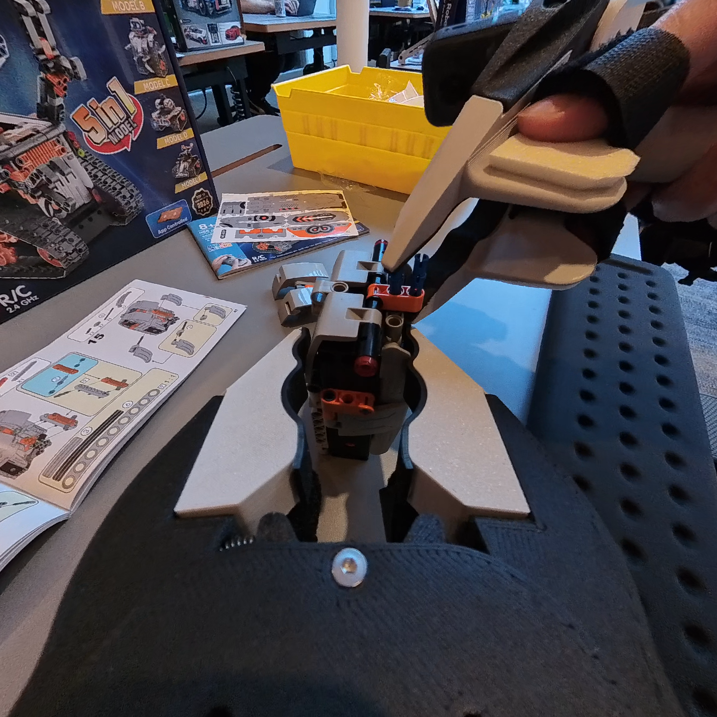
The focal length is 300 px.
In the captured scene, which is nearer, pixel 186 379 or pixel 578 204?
pixel 578 204

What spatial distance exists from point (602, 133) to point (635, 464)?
0.17 meters

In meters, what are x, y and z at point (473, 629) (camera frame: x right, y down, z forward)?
(0.017, 0.039, 0.043)

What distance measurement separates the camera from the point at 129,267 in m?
0.32

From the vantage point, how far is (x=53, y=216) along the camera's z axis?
0.844ft

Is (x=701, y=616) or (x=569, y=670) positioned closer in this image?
(x=569, y=670)

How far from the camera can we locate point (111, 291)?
0.29 meters

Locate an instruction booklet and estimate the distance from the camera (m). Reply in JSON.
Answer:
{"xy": [101, 372], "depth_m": 0.225}

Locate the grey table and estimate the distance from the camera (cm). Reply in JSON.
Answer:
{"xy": [248, 155], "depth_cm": 52.8}

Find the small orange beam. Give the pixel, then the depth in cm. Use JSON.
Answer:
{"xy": [396, 297], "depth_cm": 12.0}

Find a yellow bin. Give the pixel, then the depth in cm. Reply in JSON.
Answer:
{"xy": [349, 128], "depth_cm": 40.9}

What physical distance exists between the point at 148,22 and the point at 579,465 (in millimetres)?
471

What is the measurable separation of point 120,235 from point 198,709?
1.276ft

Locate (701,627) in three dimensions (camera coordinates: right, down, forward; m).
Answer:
(0.146, 0.114, 0.128)

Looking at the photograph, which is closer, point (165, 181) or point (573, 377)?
point (573, 377)

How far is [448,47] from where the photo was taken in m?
0.17

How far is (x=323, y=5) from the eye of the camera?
4129 millimetres

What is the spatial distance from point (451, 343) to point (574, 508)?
20.2cm

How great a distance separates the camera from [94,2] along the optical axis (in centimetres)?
22.5

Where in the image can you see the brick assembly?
(349, 372)

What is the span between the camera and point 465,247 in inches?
5.44

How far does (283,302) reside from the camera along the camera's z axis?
0.27 m
